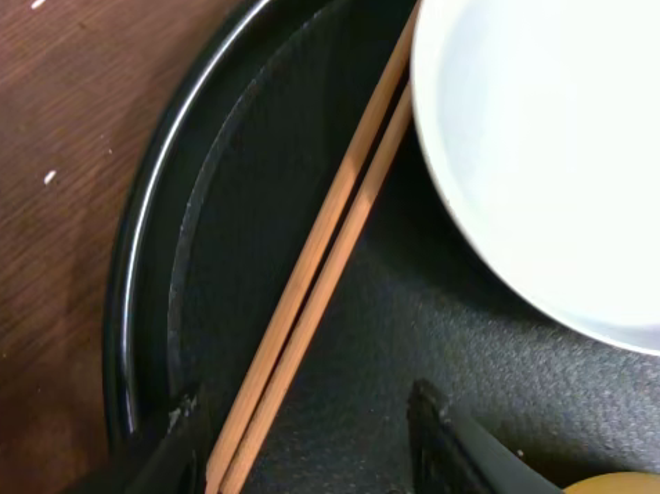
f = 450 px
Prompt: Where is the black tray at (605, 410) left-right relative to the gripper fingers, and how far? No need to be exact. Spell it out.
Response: right eleven centimetres

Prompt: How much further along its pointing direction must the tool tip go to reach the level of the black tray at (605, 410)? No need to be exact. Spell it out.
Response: five centimetres

